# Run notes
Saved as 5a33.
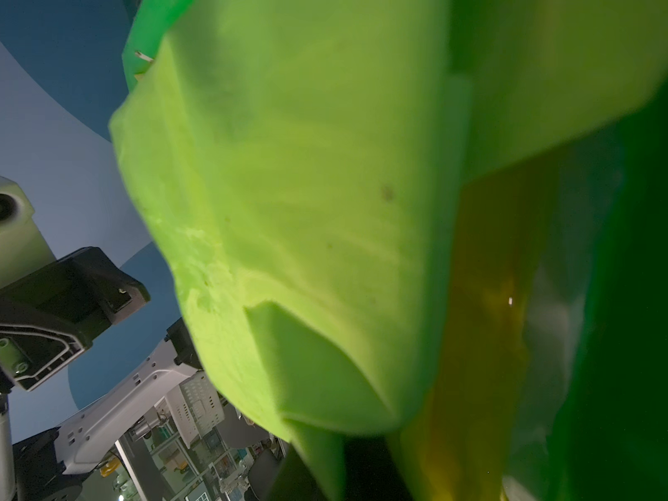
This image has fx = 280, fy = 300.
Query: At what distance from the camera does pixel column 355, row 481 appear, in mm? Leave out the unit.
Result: 62
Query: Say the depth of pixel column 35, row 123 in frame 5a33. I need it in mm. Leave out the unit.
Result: 489
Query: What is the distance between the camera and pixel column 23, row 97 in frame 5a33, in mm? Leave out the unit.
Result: 471
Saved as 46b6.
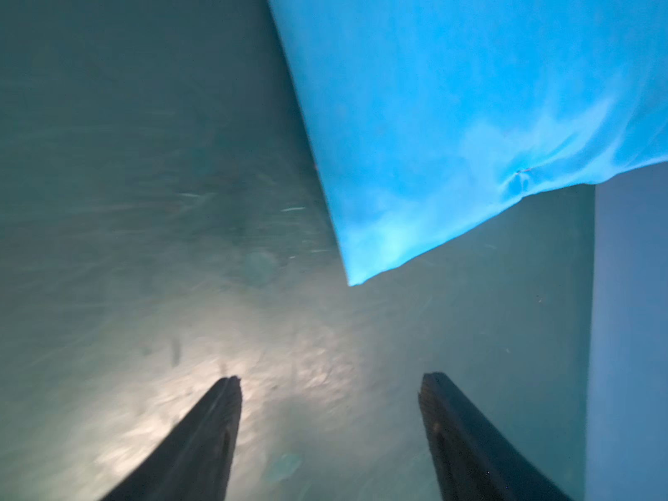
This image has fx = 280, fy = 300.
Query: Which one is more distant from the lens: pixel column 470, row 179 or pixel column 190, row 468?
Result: pixel column 470, row 179
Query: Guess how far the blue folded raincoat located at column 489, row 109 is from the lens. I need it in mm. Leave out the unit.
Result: 128
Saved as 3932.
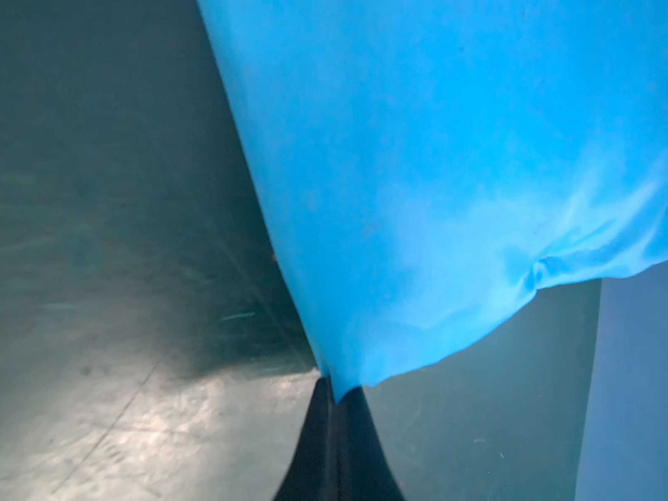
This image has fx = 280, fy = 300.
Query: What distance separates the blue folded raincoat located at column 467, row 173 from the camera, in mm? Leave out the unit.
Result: 98
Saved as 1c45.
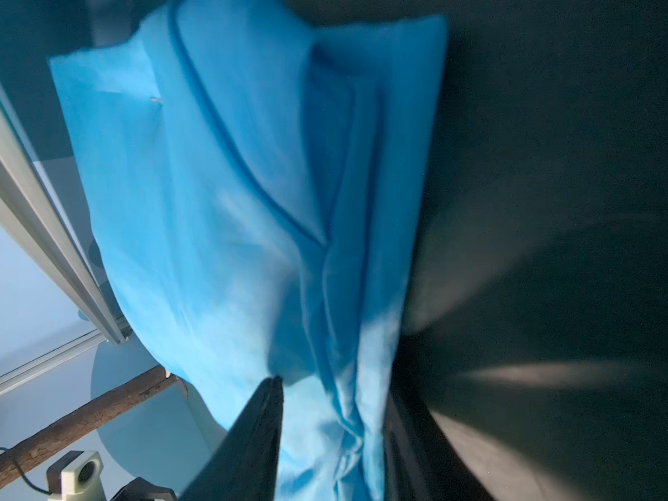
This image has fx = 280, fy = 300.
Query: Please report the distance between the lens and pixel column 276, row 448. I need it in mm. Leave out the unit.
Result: 85
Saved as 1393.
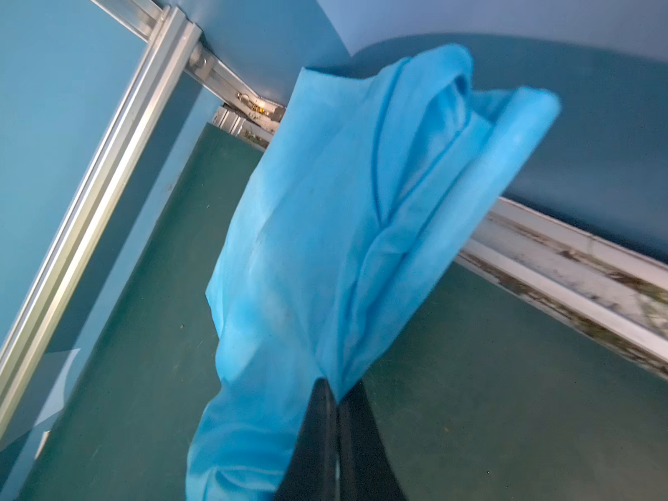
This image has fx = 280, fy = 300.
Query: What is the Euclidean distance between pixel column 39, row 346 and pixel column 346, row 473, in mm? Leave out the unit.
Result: 449
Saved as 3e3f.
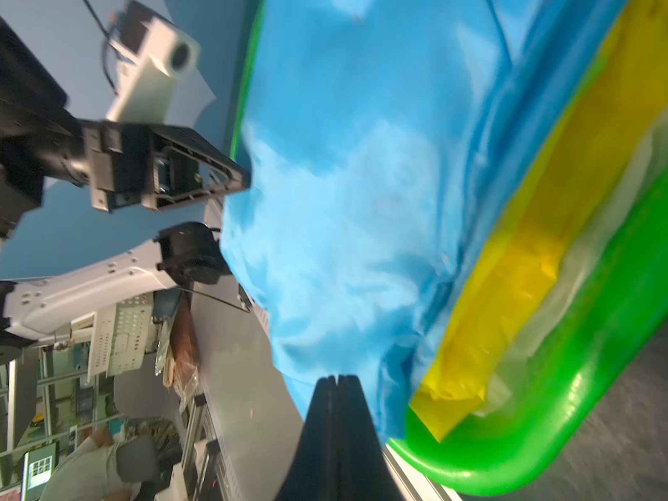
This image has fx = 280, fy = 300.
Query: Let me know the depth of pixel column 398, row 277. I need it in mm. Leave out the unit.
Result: 123
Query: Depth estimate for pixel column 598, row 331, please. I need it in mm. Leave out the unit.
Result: 111
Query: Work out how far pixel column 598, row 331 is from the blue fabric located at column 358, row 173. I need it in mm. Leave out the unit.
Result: 113
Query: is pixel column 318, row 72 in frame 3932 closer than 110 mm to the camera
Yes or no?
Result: Yes.
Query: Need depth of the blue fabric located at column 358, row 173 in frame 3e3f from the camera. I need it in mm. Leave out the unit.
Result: 138
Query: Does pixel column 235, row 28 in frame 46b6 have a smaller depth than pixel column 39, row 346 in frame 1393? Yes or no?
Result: Yes.
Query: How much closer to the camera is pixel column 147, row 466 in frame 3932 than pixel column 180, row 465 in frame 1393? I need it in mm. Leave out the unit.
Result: 185
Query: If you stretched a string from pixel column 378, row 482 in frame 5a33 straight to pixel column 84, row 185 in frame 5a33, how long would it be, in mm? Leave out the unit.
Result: 745
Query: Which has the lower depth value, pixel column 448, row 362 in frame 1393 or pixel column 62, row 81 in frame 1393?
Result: pixel column 448, row 362 in frame 1393
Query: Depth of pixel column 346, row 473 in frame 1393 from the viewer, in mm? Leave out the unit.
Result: 62
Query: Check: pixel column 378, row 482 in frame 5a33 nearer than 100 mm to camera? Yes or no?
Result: Yes.
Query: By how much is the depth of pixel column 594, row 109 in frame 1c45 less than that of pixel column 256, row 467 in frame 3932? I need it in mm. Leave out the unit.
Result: 61
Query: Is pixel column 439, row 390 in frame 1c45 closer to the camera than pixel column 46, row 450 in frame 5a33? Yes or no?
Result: Yes.
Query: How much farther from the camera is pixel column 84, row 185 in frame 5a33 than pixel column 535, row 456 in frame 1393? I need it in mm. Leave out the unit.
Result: 394
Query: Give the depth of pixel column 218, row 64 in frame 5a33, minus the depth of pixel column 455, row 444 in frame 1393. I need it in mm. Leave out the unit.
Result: -128
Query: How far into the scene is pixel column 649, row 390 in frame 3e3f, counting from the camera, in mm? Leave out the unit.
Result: 163
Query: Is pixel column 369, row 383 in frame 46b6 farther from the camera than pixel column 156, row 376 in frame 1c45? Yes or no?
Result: No.
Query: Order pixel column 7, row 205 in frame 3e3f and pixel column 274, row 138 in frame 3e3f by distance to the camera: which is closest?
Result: pixel column 274, row 138 in frame 3e3f
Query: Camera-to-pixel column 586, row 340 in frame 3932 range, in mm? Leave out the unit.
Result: 180
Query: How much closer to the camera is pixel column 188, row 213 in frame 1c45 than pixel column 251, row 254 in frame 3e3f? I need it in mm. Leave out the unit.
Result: 130
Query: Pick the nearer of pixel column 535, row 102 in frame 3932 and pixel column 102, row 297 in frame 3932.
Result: pixel column 102, row 297 in frame 3932
